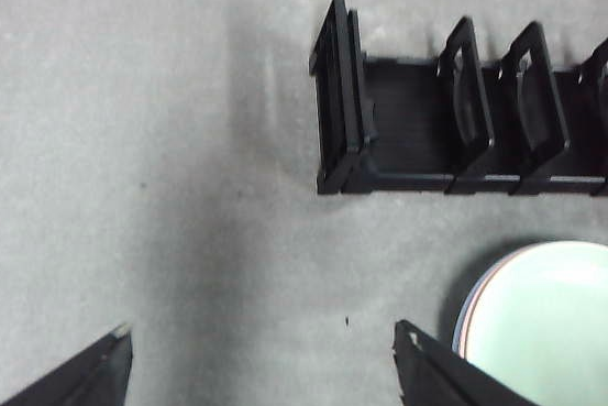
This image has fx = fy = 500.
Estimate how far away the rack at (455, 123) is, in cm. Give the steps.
Actual size ≈ 13.1 cm
Edges: (458, 193), (459, 21)
Size in the image = √((459 - 458)² + (193 - 21)²) = 172 px
Distance = focal length × actual size / size in the image = 500 × 13.1 / 172 = 38.1 cm
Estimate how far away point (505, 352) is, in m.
0.375
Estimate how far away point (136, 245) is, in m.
0.365
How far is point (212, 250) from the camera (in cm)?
37.1
